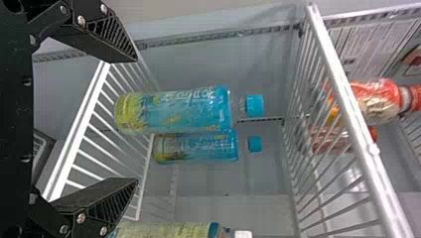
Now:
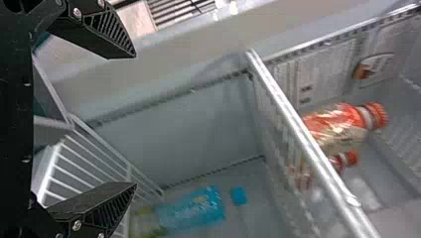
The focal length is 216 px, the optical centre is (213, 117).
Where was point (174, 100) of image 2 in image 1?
[219, 40]
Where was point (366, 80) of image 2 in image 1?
[414, 68]
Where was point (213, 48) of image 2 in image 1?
out of view
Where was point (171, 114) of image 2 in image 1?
[212, 54]
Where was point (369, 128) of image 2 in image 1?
[404, 107]
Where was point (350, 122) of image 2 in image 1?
[387, 97]
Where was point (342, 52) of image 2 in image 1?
[402, 30]
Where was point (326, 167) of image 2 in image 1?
[358, 120]
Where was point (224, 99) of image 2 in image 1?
[266, 52]
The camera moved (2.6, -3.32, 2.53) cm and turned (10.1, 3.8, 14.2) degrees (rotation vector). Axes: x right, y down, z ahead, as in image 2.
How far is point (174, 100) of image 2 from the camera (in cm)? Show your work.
In image 1: (219, 40)
Lens distortion: small
Without the rotation = (219, 40) rotated by (-10.1, -3.8, -14.2) degrees = (191, 83)
Parallax in x = 191 - 174 = 17 px
Pixels from centre = 191 - 213 = -22 px
Depth = (focal length * move right - pixels from centre * move ahead) / parallax = (216 * 2.6 - (-22) * 2.53) / 17 = (561.6 - (-55.66)) / 17 = 617.26 / 17 = 36.3 cm
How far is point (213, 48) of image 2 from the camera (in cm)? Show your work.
In image 1: out of view, so can't triangulate
Depth: about 30.6 cm
